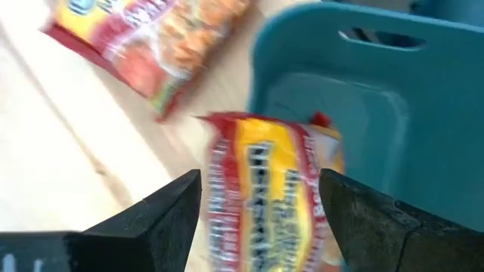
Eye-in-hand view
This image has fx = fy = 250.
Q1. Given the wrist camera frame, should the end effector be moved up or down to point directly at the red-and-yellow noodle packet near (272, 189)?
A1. down

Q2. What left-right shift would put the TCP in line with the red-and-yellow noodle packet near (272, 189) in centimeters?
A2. right 0.5

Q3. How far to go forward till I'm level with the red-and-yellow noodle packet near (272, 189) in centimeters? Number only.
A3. 1.5

